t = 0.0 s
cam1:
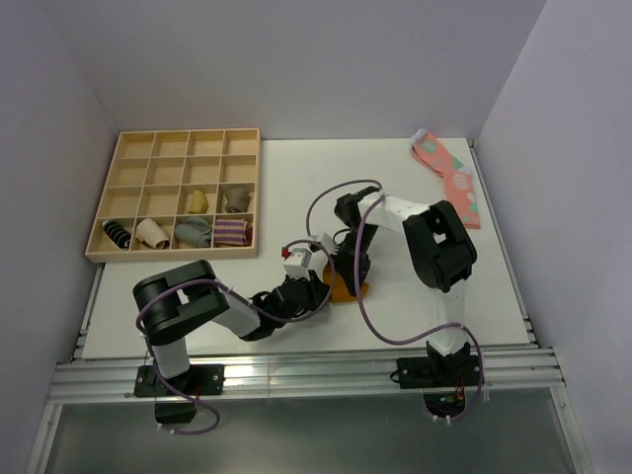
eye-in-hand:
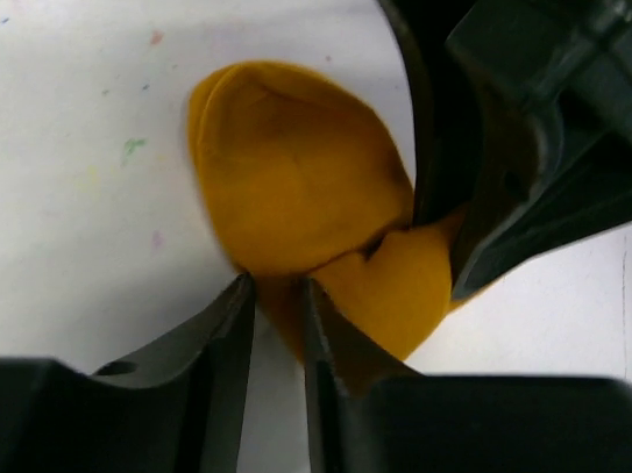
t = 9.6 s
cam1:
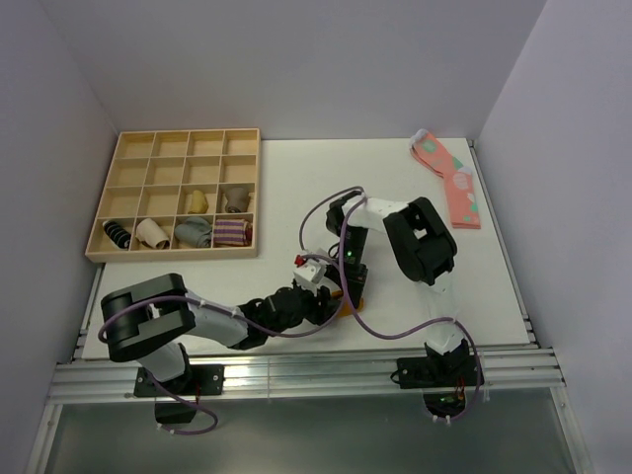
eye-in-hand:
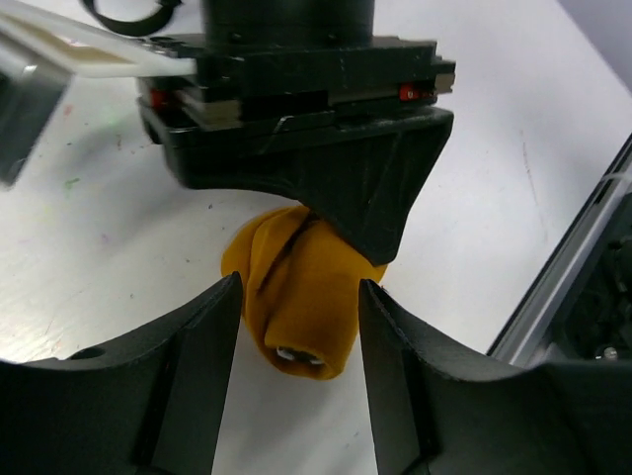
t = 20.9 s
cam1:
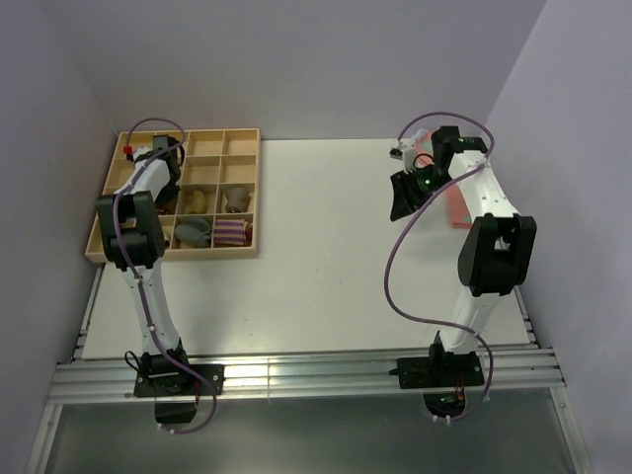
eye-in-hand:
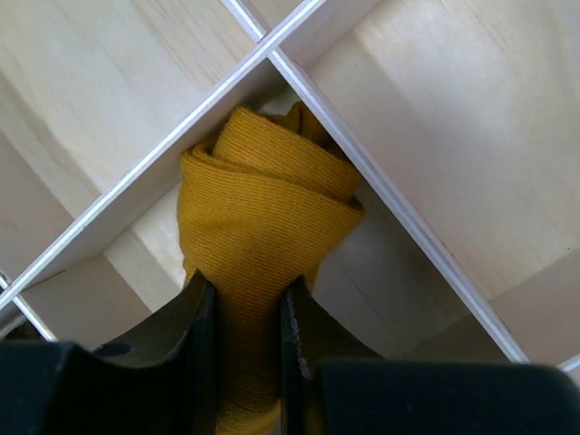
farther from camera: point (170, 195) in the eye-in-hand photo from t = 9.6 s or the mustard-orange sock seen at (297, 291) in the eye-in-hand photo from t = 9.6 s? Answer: Point (170, 195) in the eye-in-hand photo from t = 9.6 s
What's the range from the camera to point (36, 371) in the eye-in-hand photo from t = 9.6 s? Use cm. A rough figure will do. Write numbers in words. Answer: Four centimetres
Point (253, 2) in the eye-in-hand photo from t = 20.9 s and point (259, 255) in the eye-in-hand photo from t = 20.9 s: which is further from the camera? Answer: Point (253, 2) in the eye-in-hand photo from t = 20.9 s
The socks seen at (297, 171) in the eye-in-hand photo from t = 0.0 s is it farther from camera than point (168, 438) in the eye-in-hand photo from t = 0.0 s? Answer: Yes
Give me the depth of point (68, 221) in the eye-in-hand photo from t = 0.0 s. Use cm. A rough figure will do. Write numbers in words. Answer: Thirteen centimetres
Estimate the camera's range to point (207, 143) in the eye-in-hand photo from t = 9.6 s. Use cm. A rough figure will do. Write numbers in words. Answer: Ten centimetres
